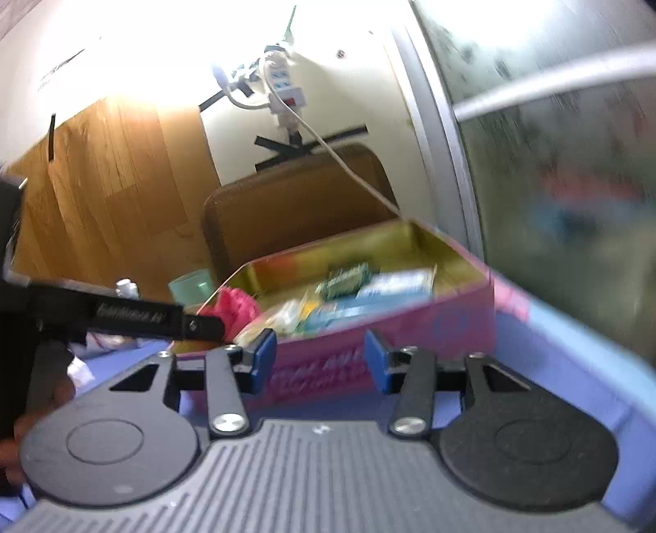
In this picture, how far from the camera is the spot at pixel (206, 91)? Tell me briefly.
0.521 metres.
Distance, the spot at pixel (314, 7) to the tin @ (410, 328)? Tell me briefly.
About 0.673 metres, straight-line.
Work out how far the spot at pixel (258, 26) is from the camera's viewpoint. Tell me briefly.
Looks like 0.499 metres.
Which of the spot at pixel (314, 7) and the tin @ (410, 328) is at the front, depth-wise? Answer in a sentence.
The tin @ (410, 328) is closest.
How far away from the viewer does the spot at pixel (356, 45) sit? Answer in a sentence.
The camera is 0.527 metres from the spot at pixel (356, 45).
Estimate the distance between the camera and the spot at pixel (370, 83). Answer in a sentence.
It's about 0.550 metres away.
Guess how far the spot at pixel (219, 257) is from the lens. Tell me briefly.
About 0.581 metres.
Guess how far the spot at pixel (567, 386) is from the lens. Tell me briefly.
Approximately 0.152 metres.
